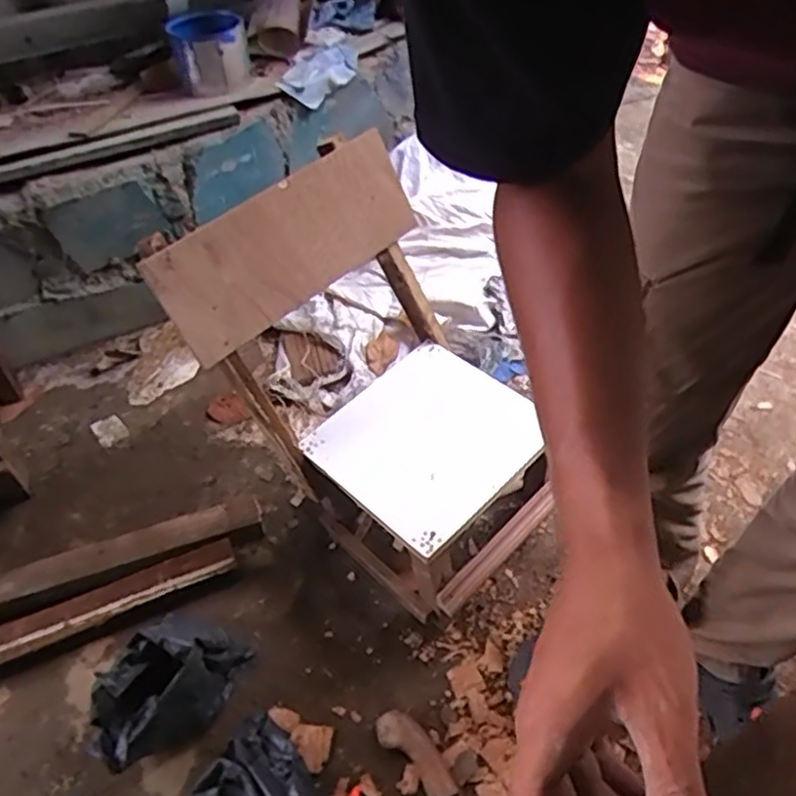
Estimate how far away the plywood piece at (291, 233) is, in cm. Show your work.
Edge pixels: (168, 316), (398, 180)
Real span ≈ 36.5 cm
Span in pixels = √((398 − 168)² + (316 − 180)²) = 267 px
Focal length ≈ 680 px
Depth = focal length × real span ÷ span in pixels = 680 × 36.5 ÷ 267 = 93.0 cm
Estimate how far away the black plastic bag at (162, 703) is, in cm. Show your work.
Edge pixels: (225, 631), (103, 760)
Real span ≈ 23.6 cm
Span in pixels = √((225 − 103)² + (760 − 631)²) = 178 px
Depth = focal length × real span ÷ span in pixels = 680 × 23.6 ÷ 178 = 90.2 cm
